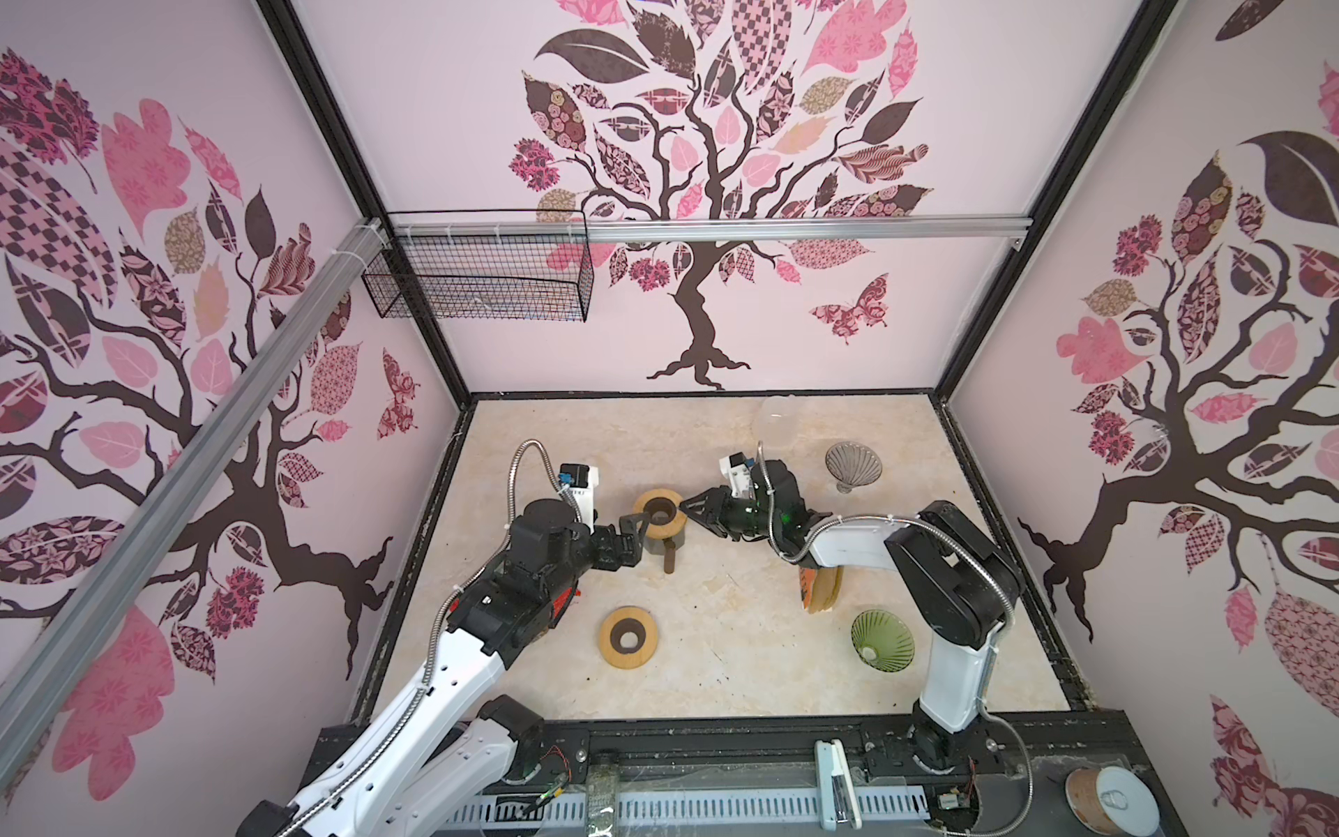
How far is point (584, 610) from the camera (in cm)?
90.3
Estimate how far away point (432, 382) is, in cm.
112.9
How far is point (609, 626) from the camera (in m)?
0.857
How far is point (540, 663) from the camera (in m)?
0.844
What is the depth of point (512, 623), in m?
0.514
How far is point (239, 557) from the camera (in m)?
0.641
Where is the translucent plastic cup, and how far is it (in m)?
(778, 419), 1.153 m
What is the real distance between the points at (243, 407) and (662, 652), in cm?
67.9
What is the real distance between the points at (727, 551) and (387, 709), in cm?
62.2
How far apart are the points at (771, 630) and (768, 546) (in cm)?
16.2
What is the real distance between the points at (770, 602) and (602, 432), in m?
0.524
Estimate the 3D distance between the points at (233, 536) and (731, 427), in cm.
87.2
